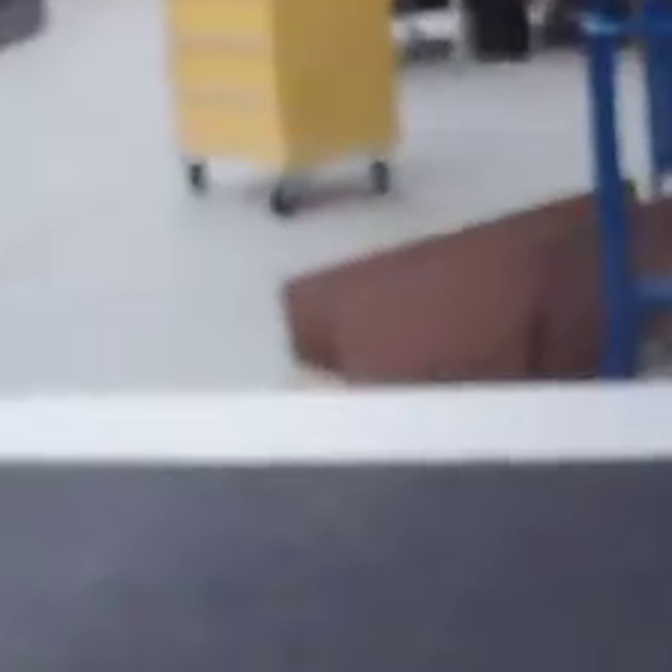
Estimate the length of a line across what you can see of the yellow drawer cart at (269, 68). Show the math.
Physical size: about 67.6 cm
Opposite edges: (173, 75), (397, 60)
Apparent size = sqrt((397 - 173)^2 + (75 - 60)^2) = 225 px
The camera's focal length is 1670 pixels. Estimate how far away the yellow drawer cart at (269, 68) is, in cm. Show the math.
Depth = focal length * physical size / apparent size = 1670 * 67.6 / 225 = 501.7 cm
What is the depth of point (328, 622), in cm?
86.3
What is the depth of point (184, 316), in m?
3.96
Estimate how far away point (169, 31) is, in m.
4.93
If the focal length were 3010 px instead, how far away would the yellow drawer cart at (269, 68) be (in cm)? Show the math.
Depth = focal length * physical size / apparent size = 3010 * 67.6 / 225 = 904.3 cm
